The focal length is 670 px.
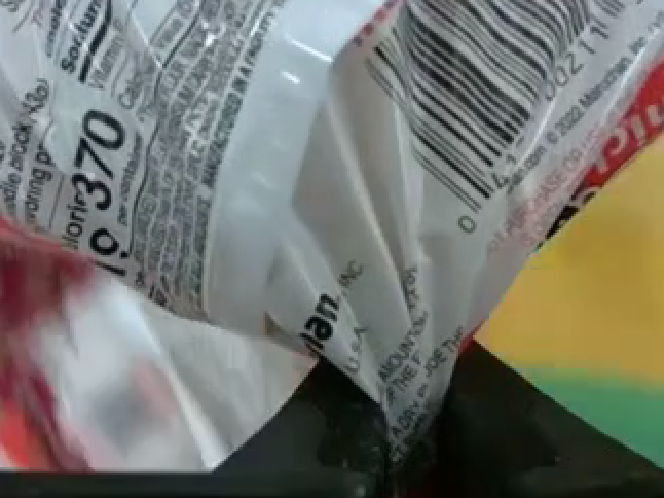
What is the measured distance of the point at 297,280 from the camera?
77 millimetres

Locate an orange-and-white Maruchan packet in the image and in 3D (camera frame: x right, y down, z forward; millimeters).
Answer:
(346, 89), at (2, -17, 72)

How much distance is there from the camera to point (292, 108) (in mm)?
72

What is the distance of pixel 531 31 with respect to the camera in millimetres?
74

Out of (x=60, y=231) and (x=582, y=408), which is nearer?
(x=60, y=231)

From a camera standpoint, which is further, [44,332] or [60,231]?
[44,332]

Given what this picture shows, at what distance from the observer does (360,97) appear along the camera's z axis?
0.073 metres

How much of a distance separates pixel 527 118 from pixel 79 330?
269 mm

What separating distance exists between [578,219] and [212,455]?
0.254 metres

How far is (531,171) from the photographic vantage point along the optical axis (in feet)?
0.254

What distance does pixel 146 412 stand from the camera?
27.9 cm

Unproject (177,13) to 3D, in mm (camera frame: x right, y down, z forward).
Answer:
(-17, -26, 73)

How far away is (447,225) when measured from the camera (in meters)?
0.078

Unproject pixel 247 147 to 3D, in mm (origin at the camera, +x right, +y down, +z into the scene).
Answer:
(-9, -11, 73)

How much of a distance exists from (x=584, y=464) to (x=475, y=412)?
0.014m

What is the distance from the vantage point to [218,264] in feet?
0.261

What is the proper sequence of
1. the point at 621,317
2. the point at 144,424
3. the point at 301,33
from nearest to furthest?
the point at 301,33 < the point at 144,424 < the point at 621,317
